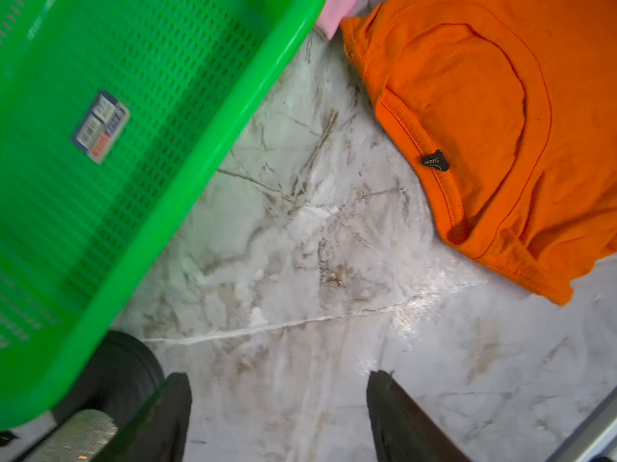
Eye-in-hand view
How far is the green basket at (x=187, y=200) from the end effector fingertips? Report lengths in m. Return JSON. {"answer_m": 0.105}
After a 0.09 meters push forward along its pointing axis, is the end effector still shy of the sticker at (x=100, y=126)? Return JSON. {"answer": true}
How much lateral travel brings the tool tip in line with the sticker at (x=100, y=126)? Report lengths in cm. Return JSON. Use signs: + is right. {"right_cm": -16.6}
